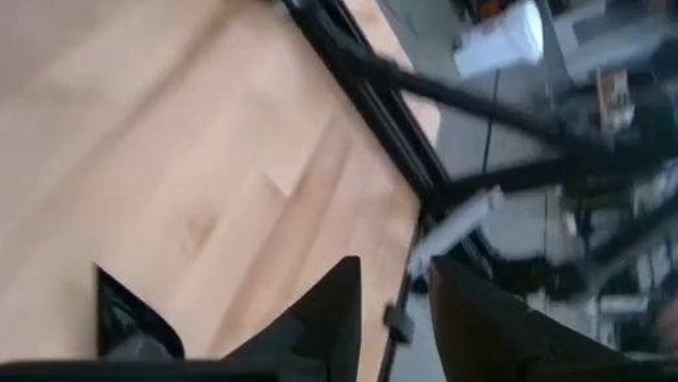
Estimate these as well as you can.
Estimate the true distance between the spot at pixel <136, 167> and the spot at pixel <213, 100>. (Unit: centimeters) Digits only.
9
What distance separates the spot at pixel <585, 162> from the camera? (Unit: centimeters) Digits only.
46
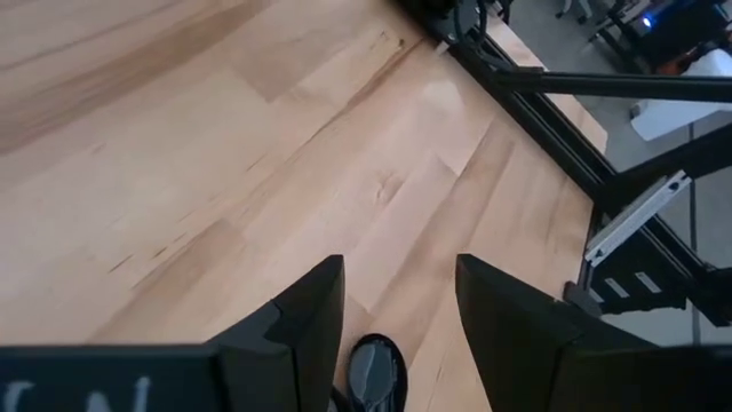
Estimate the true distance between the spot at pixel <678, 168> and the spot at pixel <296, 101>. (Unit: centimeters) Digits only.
46
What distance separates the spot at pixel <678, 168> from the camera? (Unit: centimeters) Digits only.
45
